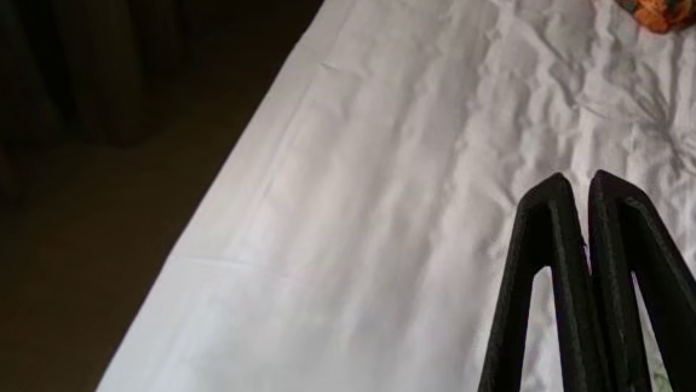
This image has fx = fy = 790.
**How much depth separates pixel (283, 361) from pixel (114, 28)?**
by 59 centimeters

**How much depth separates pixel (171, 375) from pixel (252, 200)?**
by 12 centimeters

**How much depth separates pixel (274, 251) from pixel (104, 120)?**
by 74 centimeters

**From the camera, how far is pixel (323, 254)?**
76 centimeters, roughly.

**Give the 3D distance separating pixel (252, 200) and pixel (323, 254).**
approx 10 centimeters

